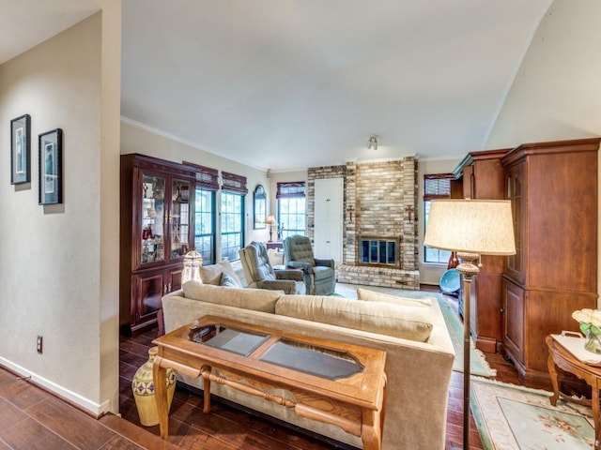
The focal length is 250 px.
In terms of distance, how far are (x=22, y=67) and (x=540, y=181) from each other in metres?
4.35

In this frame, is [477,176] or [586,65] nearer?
[586,65]

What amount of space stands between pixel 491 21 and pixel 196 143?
168 inches

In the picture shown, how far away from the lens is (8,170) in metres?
2.14

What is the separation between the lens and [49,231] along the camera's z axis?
1880 mm

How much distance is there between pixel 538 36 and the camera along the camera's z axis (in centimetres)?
230

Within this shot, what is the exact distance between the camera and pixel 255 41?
2418 millimetres

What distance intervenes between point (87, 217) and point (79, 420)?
4.39 ft

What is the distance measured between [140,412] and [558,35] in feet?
13.8

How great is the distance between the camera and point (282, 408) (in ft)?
5.36

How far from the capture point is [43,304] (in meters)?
1.93

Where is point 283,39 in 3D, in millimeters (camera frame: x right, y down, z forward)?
(-165, -1759, 2398)

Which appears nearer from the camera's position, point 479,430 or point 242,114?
point 479,430

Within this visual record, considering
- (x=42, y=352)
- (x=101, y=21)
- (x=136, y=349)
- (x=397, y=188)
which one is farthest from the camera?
(x=397, y=188)

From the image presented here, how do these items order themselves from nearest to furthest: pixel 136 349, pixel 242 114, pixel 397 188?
pixel 136 349
pixel 242 114
pixel 397 188

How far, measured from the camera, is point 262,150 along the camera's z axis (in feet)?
17.1

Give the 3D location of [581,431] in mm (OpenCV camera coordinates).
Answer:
(1823, 1342, 1640)

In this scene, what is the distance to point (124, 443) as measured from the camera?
149 centimetres

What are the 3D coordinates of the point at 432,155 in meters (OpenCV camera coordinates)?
(2.72, -1.44, 5.22)

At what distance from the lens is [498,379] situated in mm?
2230

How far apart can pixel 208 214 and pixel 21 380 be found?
3.28 metres

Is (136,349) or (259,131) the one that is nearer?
(136,349)

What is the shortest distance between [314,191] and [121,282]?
4329 millimetres
